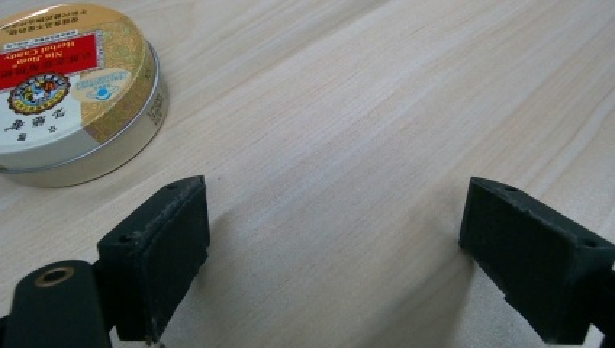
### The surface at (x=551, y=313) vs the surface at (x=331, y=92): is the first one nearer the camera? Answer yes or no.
yes

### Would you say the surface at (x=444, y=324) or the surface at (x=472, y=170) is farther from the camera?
the surface at (x=472, y=170)

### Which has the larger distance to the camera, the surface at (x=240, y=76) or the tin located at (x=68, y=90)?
The surface at (x=240, y=76) is the farther one.

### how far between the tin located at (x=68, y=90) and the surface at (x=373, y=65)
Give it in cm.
Straight line: 11.6 cm.

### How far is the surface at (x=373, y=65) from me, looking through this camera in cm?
The surface at (x=373, y=65) sits about 14.1 cm away.

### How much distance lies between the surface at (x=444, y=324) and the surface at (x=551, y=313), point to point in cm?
Close to 3.4 cm.

